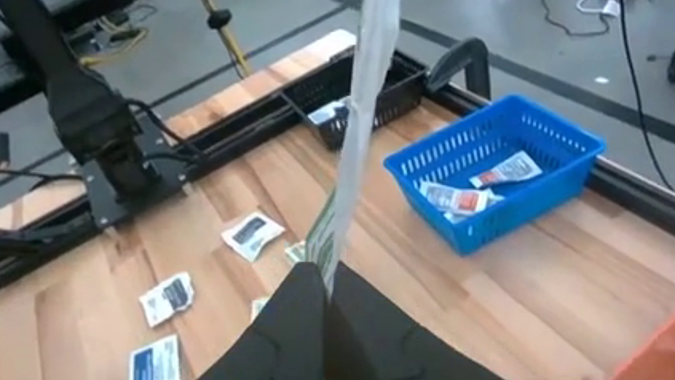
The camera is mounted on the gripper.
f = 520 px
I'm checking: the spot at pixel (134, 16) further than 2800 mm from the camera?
Yes.
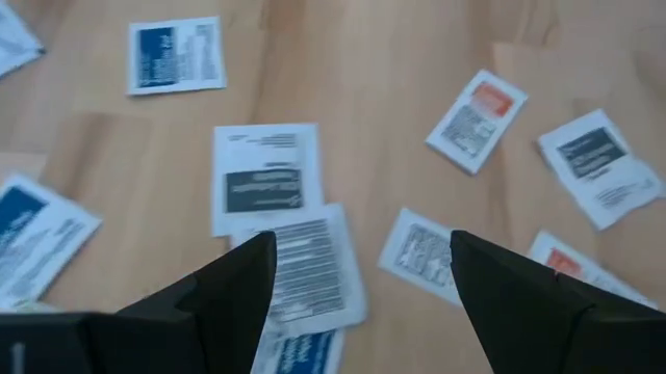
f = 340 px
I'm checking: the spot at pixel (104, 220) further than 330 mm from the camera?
No.
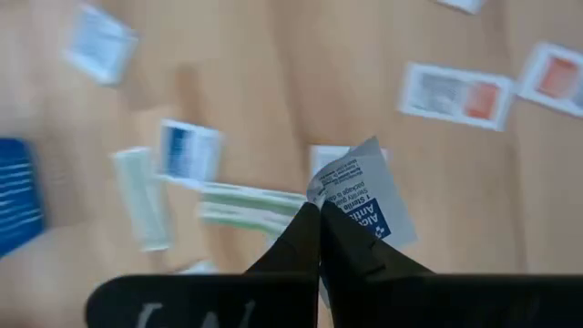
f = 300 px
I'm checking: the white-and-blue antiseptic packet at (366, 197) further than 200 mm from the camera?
No.
